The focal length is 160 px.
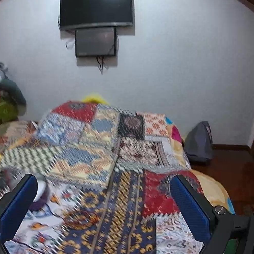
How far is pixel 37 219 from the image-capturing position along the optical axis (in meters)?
0.248

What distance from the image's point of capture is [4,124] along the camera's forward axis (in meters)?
1.053

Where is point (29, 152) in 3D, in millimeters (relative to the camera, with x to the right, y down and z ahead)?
(-327, 86, 454)

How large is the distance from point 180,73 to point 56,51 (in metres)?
1.288

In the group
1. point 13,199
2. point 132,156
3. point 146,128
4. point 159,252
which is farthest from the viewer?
point 146,128

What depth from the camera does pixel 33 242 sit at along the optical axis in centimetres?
19.1

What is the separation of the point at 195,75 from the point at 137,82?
0.623 meters

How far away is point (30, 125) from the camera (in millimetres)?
1037

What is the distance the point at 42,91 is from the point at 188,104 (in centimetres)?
161.3

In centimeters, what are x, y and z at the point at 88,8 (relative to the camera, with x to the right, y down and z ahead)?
(-32.3, -115.8, 118.6)

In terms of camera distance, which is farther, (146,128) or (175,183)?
(146,128)

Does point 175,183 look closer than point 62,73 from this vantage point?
Yes

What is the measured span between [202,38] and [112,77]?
106.5 cm

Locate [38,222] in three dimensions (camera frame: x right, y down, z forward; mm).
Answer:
(-173, 197, 243)

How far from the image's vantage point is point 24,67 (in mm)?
1447

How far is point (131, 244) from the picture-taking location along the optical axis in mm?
226

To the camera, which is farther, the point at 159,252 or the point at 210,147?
the point at 210,147

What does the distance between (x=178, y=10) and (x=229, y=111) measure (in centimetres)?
124.1

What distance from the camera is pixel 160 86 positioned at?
5.049 ft

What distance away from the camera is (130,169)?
0.430m

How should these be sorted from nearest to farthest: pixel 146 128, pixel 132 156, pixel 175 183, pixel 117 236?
pixel 175 183, pixel 117 236, pixel 132 156, pixel 146 128

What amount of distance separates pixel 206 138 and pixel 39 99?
187.0 centimetres

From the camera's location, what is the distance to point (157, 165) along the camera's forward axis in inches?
22.93
